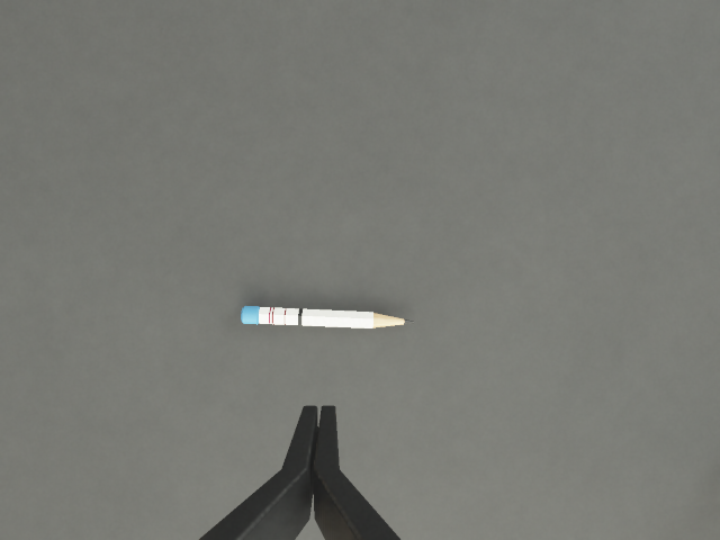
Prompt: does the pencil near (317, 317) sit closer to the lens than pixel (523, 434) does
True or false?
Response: True.

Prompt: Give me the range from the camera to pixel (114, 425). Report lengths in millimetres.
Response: Its depth is about 214 mm.

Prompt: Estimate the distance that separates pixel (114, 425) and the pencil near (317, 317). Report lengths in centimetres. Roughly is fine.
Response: Roughly 13 cm in a straight line.

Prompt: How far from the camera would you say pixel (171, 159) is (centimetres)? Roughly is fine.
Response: It's roughly 18 cm from the lens.

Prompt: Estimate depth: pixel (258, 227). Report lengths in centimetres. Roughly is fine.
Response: Maybe 19 cm.

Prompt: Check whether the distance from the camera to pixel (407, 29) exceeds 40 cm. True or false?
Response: False.

